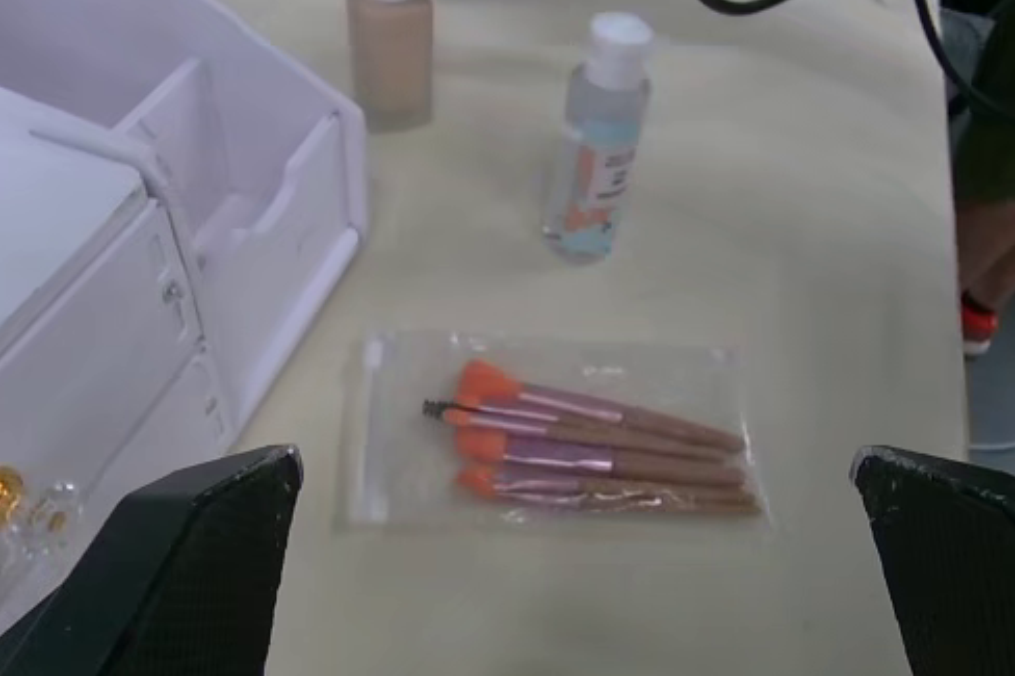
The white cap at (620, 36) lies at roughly 29.9 cm from the camera.
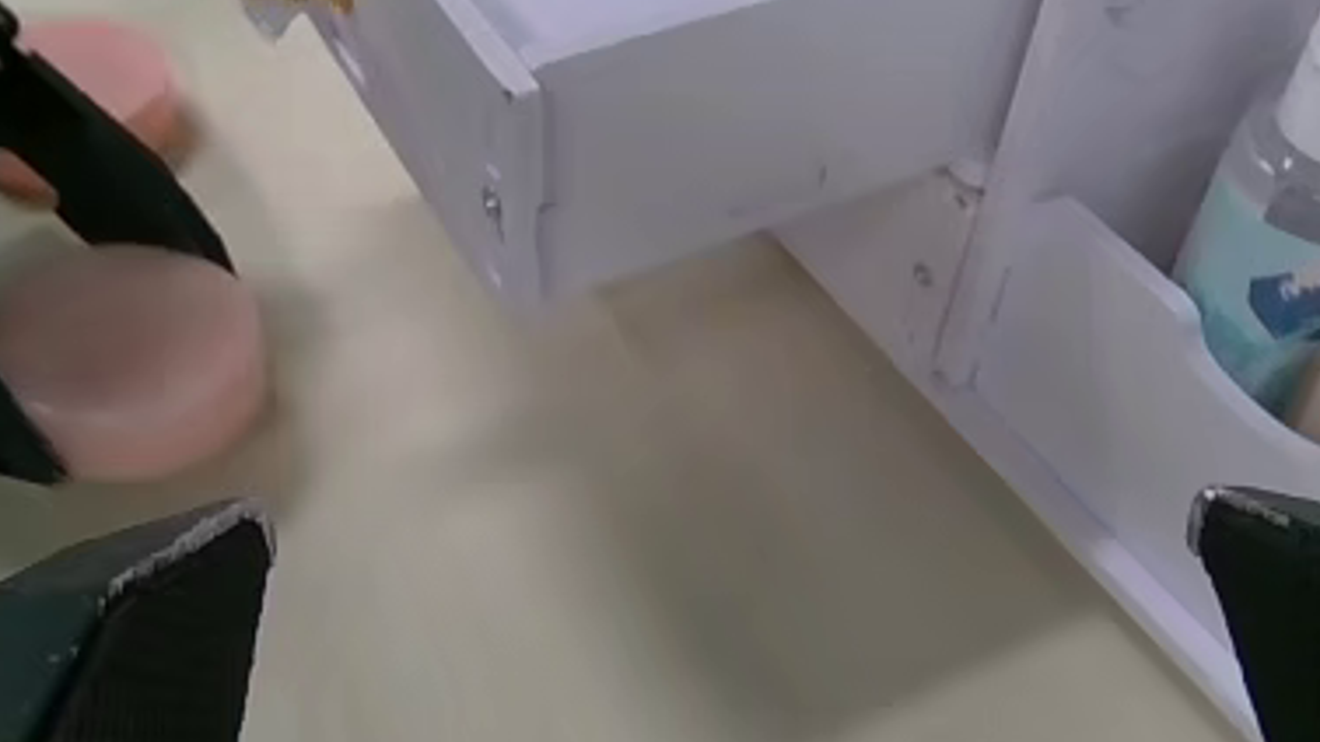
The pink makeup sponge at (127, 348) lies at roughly 27.7 cm from the camera.
